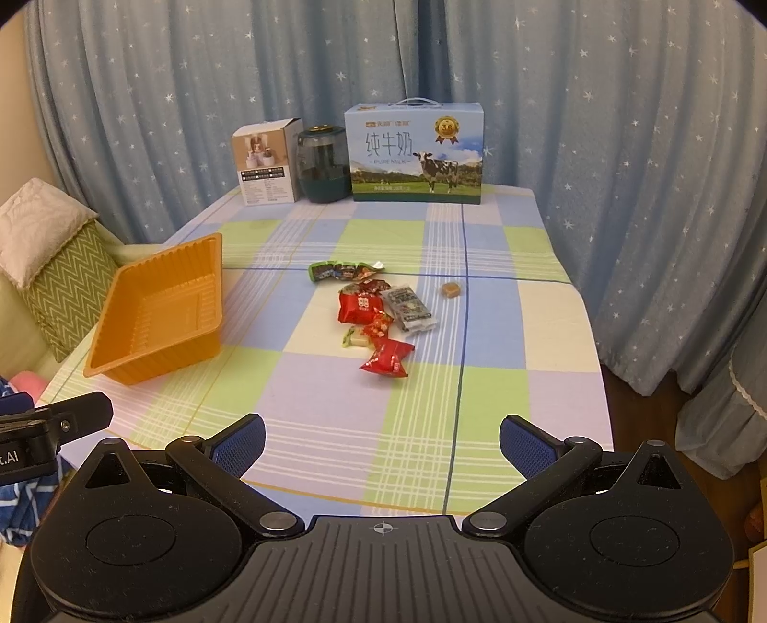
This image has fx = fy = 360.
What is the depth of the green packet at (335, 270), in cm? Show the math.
Real span ≈ 11.0 cm
Opposite edges: (308, 271), (383, 269)
Apparent span = sqrt((383 - 308)^2 + (271 - 269)^2) = 75 px
Depth = focal length * real span / apparent span = 360 * 11.0 / 75 = 52.8 cm
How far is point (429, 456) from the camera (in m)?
0.326
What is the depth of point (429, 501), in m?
0.293
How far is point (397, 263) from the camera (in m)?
0.560
